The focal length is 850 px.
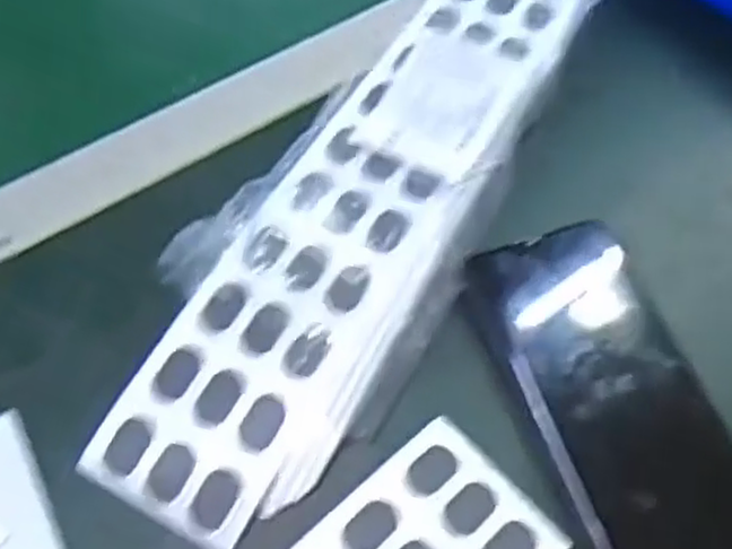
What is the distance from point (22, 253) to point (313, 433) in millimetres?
164

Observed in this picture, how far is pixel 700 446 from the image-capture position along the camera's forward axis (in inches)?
13.84

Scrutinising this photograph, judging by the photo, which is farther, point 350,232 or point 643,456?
point 350,232

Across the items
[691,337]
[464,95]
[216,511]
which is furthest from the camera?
[464,95]

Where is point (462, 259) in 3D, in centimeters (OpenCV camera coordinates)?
(4.5, -0.7, 39.0)

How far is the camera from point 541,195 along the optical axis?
0.42 m

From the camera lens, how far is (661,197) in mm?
422

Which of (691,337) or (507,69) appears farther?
(507,69)

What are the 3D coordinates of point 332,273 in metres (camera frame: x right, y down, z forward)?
(-0.015, 0.000, 0.377)

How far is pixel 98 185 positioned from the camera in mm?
425

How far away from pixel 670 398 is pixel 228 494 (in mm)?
190

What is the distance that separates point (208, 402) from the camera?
1.156ft

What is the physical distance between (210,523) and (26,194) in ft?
0.62

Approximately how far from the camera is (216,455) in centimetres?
34.3

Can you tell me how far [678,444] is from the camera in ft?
1.16

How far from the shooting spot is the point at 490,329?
38.1cm

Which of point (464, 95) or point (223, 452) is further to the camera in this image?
point (464, 95)

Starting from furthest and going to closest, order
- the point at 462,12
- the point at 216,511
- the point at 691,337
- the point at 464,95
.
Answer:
the point at 462,12 → the point at 464,95 → the point at 691,337 → the point at 216,511

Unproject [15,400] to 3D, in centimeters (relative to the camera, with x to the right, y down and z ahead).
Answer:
(-15.0, 5.4, 37.1)

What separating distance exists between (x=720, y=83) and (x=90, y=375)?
36.6cm

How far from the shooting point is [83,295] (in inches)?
15.69

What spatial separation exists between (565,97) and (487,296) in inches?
5.56

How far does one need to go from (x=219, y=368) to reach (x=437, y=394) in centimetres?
9.3
